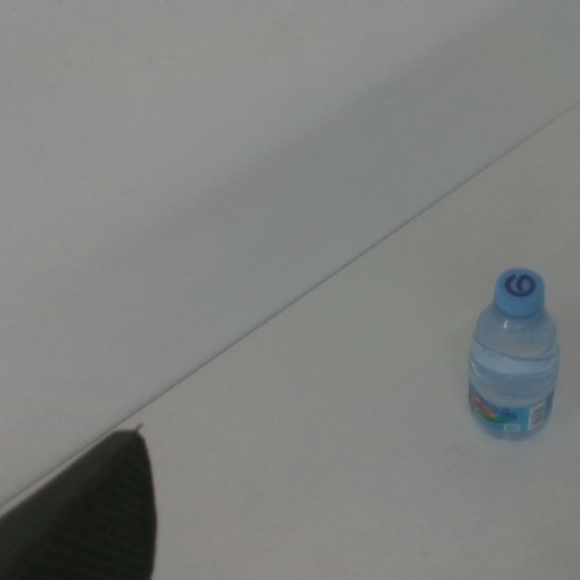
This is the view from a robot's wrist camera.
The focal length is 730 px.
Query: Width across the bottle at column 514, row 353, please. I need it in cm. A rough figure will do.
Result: 6 centimeters
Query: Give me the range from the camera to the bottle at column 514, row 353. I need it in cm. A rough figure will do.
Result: 50 centimeters
